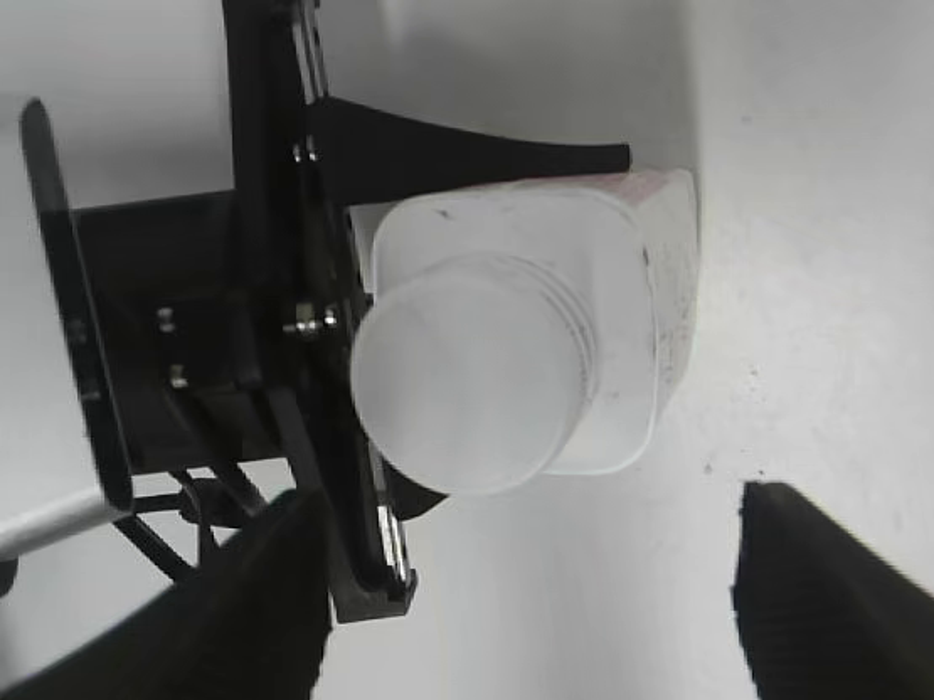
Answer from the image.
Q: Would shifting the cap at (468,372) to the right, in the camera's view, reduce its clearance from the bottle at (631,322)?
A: yes
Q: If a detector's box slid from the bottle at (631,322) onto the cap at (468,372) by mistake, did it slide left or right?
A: left
